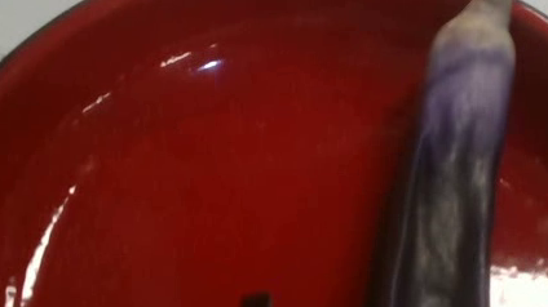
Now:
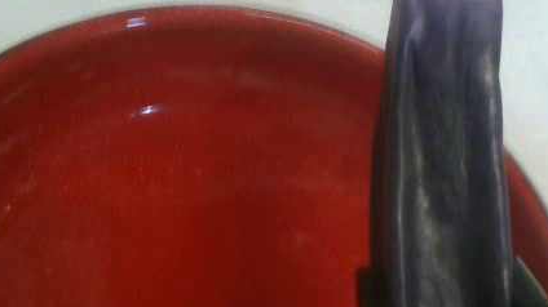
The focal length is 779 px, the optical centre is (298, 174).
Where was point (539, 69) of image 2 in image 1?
out of view
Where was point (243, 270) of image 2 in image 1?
[323, 216]
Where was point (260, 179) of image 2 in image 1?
[323, 122]
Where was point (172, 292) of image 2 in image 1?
[254, 250]
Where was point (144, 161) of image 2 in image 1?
[200, 123]
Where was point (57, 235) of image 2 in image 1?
[127, 210]
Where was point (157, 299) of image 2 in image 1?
[240, 260]
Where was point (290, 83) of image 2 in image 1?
[337, 16]
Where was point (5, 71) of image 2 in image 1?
[45, 47]
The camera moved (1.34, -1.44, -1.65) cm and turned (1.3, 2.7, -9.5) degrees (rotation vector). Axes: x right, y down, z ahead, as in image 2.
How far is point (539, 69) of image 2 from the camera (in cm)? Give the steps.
In image 1: out of view, so can't triangulate
Depth by eye: about 36.1 cm
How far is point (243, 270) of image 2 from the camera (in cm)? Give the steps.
In image 1: (323, 216)
Lens distortion: small
With the camera's turn undone = (323, 216) rotated by (-1.3, -2.7, 9.5) degrees = (278, 234)
Parallax in y = 234 - 270 = -36 px
Pixels from centre = 234 - 174 = 60 px
Depth = (focal length * move down - pixels from centre * move ahead) / parallax = (779 * (-1.44) - 60 * (-1.65)) / (-36) = (-1121.76 - (-99)) / (-36) = -1022.76 / (-36) = 28.4 cm
